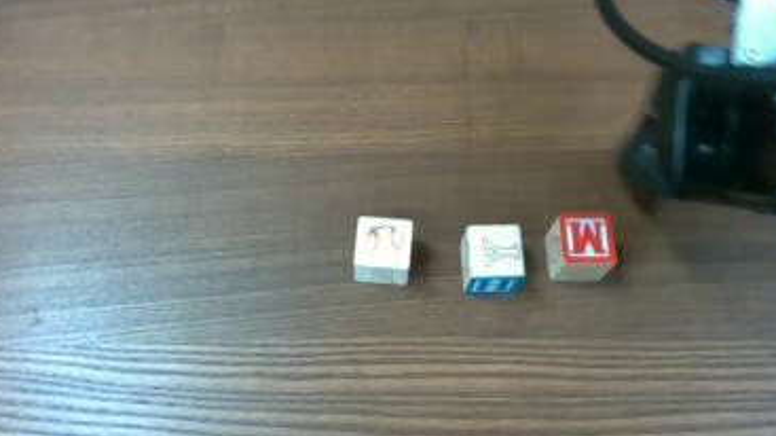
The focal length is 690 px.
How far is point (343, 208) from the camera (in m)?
0.414
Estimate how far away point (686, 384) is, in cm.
38.2
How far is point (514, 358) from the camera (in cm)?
38.5
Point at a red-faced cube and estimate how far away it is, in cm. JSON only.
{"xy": [582, 238], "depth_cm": 37.7}
